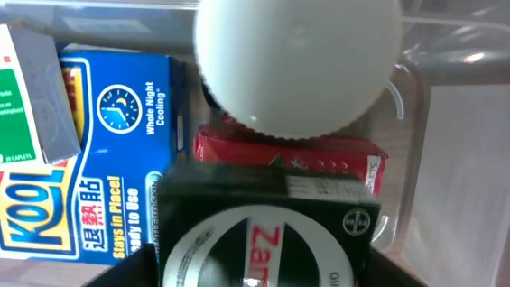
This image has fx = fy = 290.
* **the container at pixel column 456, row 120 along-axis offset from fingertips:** 0.068 meters
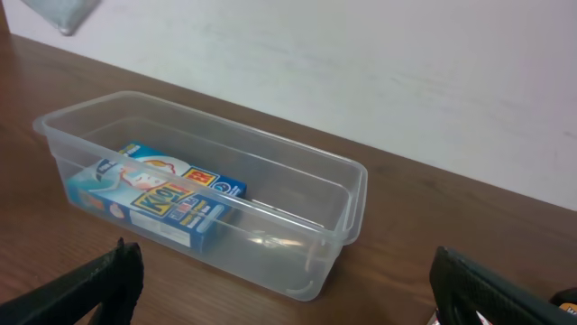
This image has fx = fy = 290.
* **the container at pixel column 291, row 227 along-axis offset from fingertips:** 0.112 meters
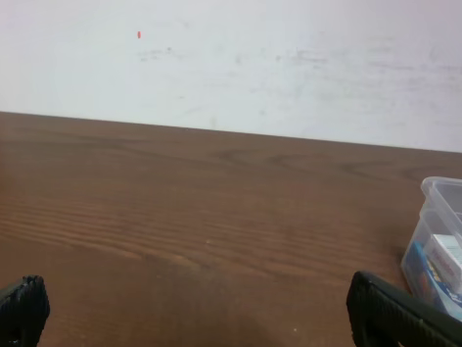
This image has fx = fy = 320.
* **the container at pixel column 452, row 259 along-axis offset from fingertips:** 0.136 meters
